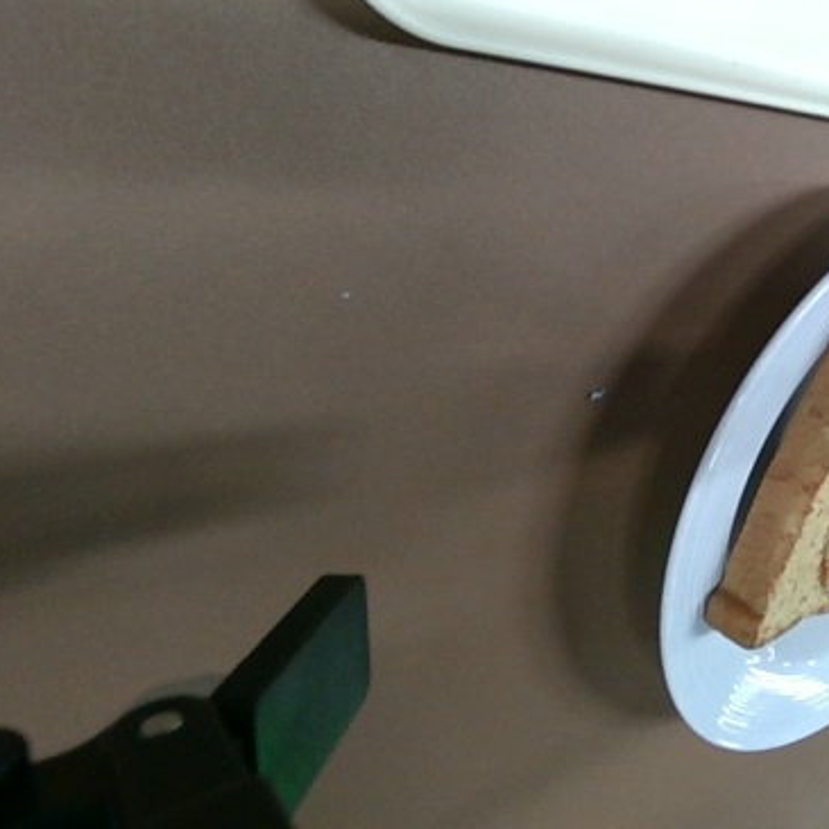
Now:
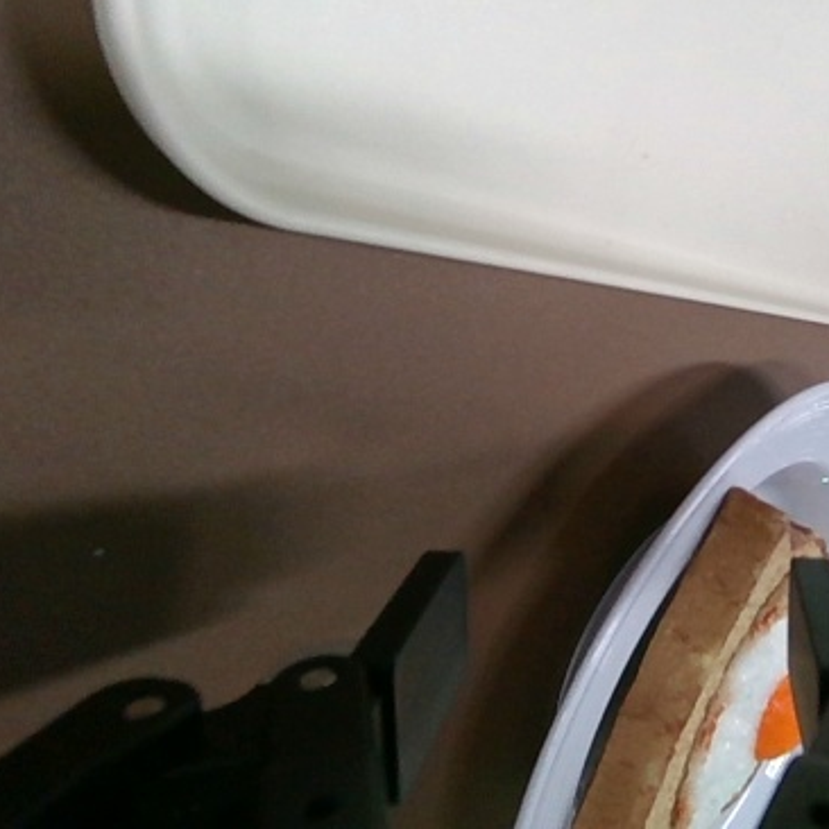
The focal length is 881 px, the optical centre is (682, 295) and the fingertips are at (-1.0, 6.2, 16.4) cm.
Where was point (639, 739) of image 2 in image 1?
[780, 496]
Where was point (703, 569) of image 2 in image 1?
out of view
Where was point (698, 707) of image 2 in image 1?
out of view
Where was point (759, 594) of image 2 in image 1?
out of view
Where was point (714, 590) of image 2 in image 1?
out of view
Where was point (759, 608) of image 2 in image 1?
out of view
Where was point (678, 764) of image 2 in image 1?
[819, 524]
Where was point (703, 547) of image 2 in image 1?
out of view
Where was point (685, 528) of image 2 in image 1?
[814, 315]
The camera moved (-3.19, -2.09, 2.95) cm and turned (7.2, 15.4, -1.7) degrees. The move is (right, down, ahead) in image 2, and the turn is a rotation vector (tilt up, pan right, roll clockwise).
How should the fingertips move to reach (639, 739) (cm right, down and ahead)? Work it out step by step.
Same point in image 1: (780, 496)
Lens distortion: small
With the camera's turn undone = (780, 496) rotated by (-7.2, -15.4, 1.7) degrees = (532, 619)
Shift in y = 619 − 739 = -120 px
Pixels from centre = 619 − 295 = 324 px
Depth = (focal length × move down − pixels from centre × move ahead) ÷ shift = (881 × (-2.09) − 324 × 2.95) ÷ (-120) = (-1841.29 − 955.8) ÷ (-120) = -2797.09 ÷ (-120) = 23.3 cm
Right of the camera = (x − centre x) × depth ÷ focal length = (639 − 682) × 23.3 ÷ 881 = -1.1 cm
Down from the camera = (y − centre y) × depth ÷ focal length = (739 − 295) × 23.3 ÷ 881 = 11.7 cm
Offset = (right, down, depth) − fingertips = (-1.1, 11.7, 23.3) − (-1.0, 6.2, 16.4) = (-0.1, 5.5, 6.9) cm
If I closed now, would that point be between the fingertips? no
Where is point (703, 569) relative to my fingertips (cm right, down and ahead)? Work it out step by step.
Same point in image 1: out of view, so can't triangulate
Depth by eye ≈ 23.4 cm
Right of the camera = (x − centre x) × depth ÷ focal length = (703 − 682) × 23.4 ÷ 881 = 0.6 cm
Down from the camera = (y − centre y) × depth ÷ focal length = (569 − 295) × 23.4 ÷ 881 = 7.3 cm
Offset = (right, down, depth) − fingertips = (0.6, 7.3, 23.4) − (-1.0, 6.2, 16.4) = (1.6, 1.1, 7.0) cm
If I closed now, would that point be between the fingertips? no
